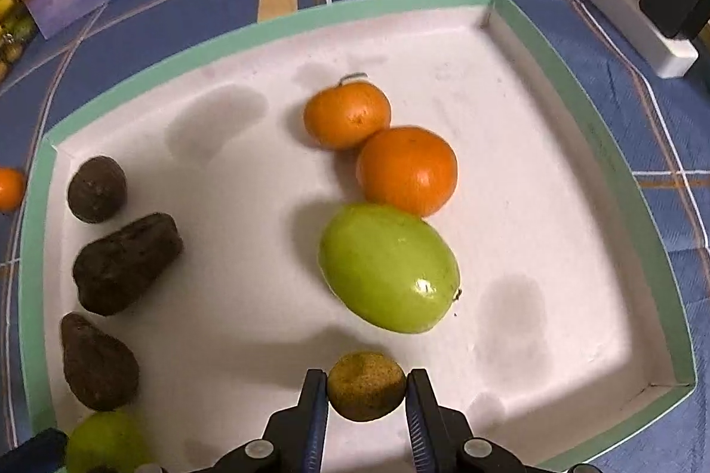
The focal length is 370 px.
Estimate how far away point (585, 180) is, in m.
0.149
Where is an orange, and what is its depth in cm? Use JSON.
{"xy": [405, 165], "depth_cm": 12.4}
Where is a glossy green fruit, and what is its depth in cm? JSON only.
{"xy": [392, 270], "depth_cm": 11.0}
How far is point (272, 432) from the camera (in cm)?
8.8
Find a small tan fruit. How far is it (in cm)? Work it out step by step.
Location: (365, 383)
Endpoints: (327, 386), (405, 386)
Size in the image = 405 - 327 = 78 px
True size ≈ 2.5 cm
Depth = focal length · true size / size in the image = 370 · 2.5 / 78 = 11.9 cm
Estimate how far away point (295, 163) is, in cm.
16.1
